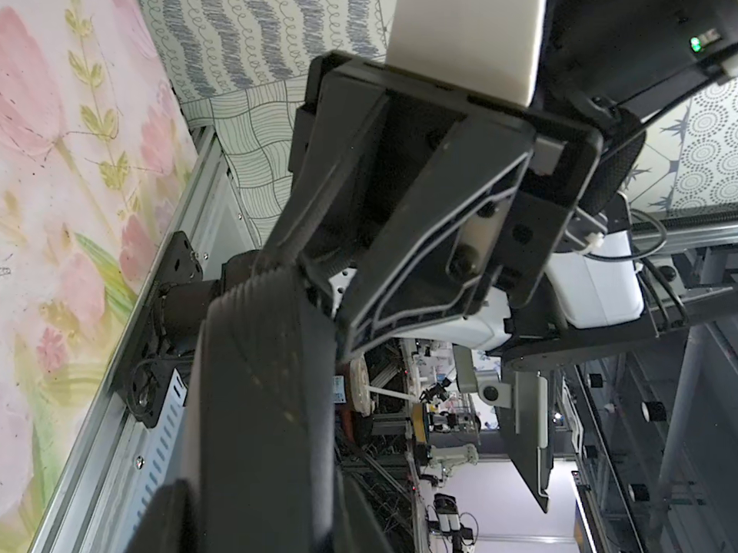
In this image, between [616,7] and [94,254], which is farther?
[94,254]

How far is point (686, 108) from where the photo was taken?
716mm

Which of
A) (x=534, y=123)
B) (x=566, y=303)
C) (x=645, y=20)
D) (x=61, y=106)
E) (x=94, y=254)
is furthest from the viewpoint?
(x=566, y=303)

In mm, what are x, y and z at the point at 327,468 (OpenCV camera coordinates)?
(-8, 28, 86)

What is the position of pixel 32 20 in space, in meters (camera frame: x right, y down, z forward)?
(-0.262, -0.188, 0.344)

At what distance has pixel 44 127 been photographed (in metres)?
0.35

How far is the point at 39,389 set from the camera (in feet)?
1.09

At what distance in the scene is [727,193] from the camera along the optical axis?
31.51 inches

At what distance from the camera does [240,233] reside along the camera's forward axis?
761 mm

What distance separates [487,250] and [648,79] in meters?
0.10

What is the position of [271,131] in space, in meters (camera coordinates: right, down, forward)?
(-0.141, -0.195, 0.714)

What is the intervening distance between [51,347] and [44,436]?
5.7 cm

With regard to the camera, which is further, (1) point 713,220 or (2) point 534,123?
(1) point 713,220

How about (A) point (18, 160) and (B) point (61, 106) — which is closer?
(A) point (18, 160)

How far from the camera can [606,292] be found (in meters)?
0.44

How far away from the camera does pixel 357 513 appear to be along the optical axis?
8.9 centimetres

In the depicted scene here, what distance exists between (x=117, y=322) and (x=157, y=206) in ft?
0.48

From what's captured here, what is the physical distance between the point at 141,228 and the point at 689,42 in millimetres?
440

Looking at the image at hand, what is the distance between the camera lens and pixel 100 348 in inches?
15.89

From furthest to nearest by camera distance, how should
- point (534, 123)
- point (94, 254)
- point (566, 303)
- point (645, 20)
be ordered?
point (566, 303) > point (94, 254) > point (645, 20) > point (534, 123)

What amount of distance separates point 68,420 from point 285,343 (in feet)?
1.15

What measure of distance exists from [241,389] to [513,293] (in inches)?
5.64

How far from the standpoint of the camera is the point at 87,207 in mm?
400
